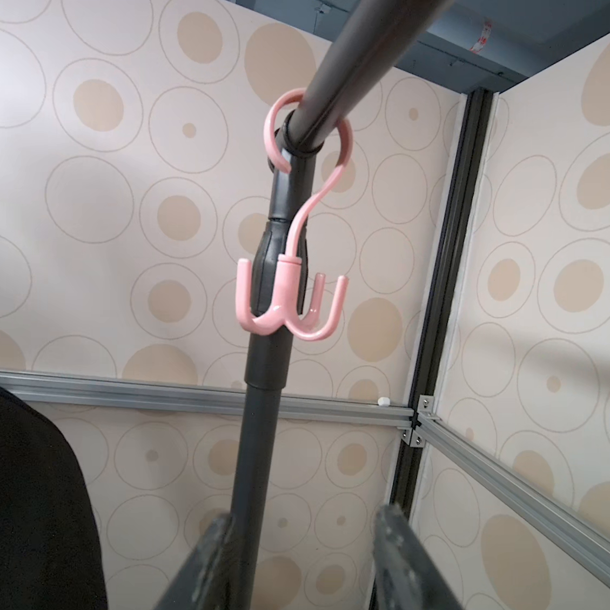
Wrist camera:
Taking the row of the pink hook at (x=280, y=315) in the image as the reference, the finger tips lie below it.
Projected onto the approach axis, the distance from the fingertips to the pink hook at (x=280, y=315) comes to 11 cm.
